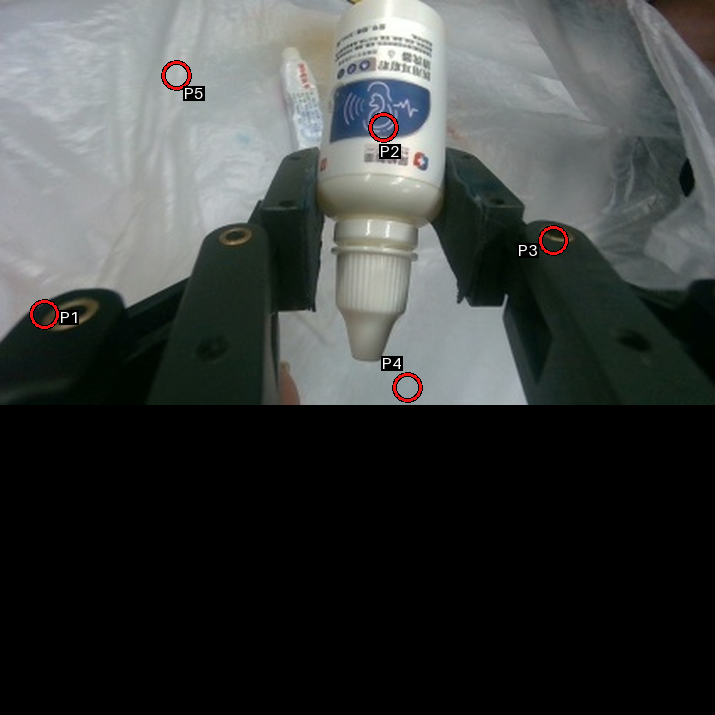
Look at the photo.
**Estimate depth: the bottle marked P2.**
8.6 cm.

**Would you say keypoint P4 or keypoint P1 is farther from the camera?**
Keypoint P4.

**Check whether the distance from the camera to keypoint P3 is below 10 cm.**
Yes.

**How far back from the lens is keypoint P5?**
24.7 cm.

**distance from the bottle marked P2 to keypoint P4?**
14.1 cm.

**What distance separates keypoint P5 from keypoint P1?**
23.0 cm.

